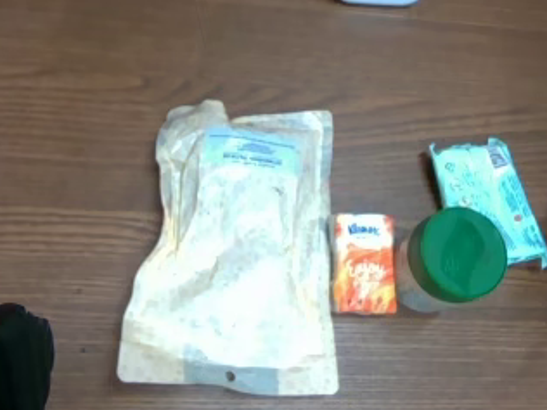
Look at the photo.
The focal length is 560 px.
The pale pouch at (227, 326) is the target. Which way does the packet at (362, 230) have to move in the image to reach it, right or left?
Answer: left
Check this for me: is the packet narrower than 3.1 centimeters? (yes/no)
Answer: no
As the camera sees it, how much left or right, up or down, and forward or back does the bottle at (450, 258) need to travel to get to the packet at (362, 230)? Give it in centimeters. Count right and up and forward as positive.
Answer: [-5.7, +1.2, +4.9]
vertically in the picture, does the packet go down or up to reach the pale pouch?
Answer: down
